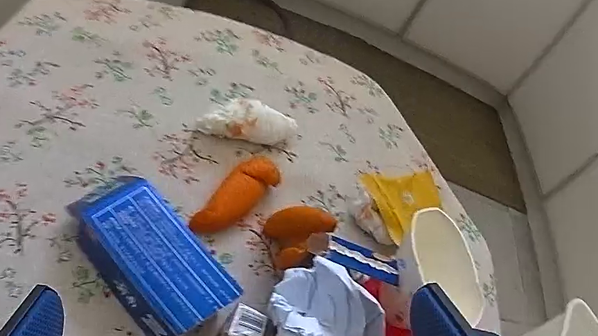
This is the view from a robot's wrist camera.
**I'm about to grab the dark blue box at 160,271. How wide is it? Answer in inches. Leave out the unit.**
2.7

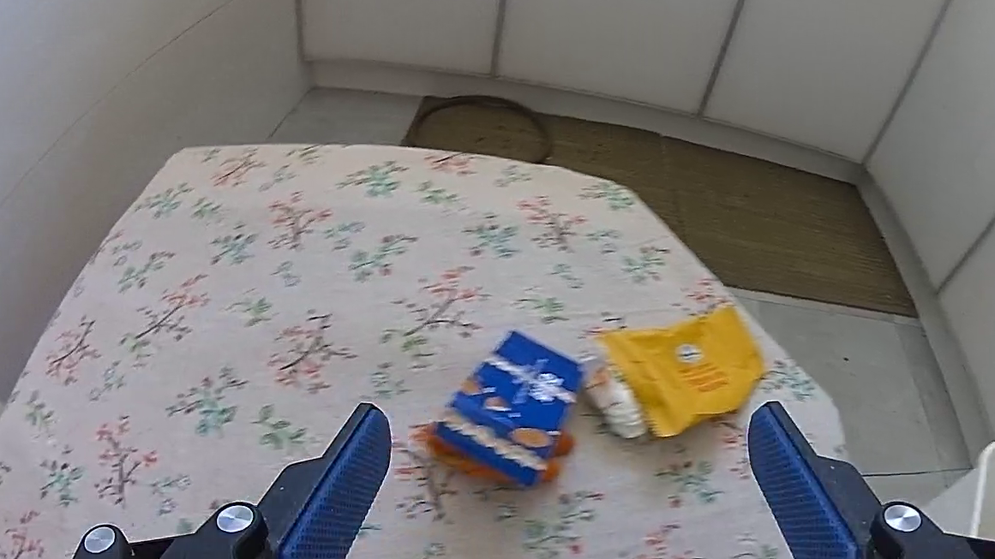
**I'm about to grab the blue carton at 503,419. How wide is it? Answer in inches. Leave out the unit.**
2.2

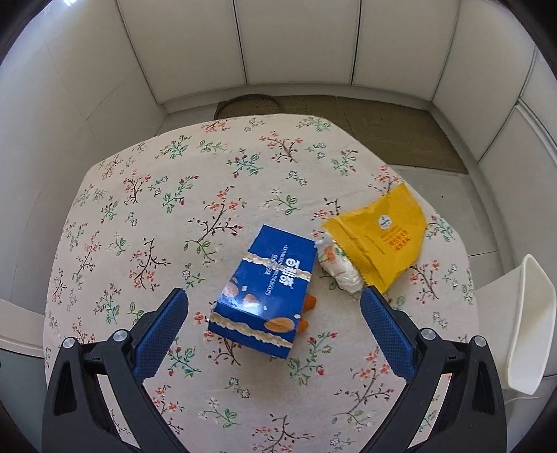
**I'm about to grab the blue biscuit box at 258,308. How wide is it? Answer in inches. Leave out the unit.**
2.1

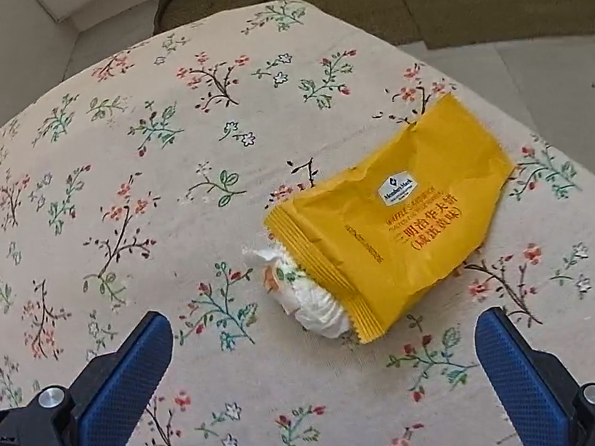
**I'm about to grab the white tissue at 308,302. How wide is it? Answer in inches. Leave out the unit.**
0.7

